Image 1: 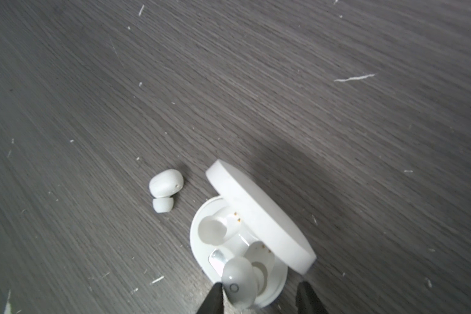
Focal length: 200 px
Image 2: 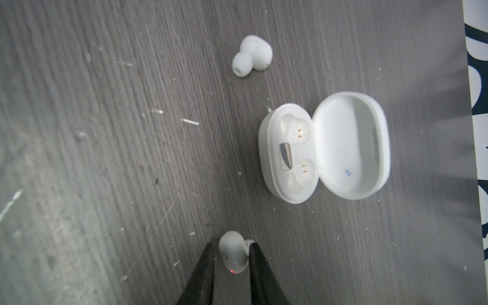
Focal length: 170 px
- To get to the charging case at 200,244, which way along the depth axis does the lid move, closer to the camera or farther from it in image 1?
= farther
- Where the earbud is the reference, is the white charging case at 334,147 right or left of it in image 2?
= right
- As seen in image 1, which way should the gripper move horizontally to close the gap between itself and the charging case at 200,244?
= left
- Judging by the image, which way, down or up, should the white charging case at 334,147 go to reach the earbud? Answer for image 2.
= up
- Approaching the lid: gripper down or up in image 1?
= up
